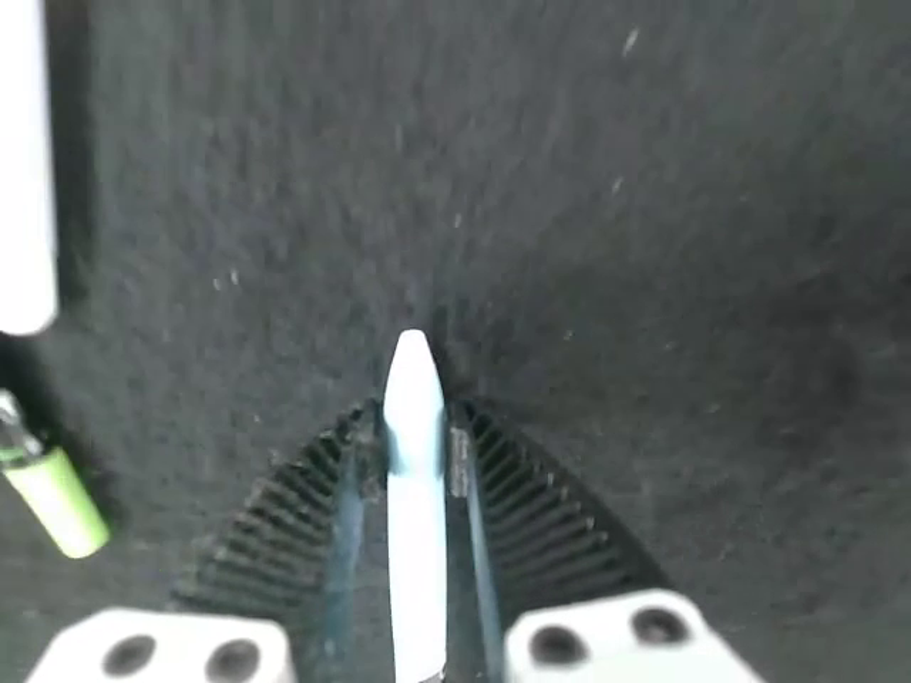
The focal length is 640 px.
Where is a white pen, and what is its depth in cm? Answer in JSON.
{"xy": [23, 171], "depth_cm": 10.6}
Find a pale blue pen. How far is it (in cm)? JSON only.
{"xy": [416, 483], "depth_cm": 12.9}
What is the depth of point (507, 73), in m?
0.099
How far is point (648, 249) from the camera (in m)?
0.111
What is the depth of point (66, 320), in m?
0.127
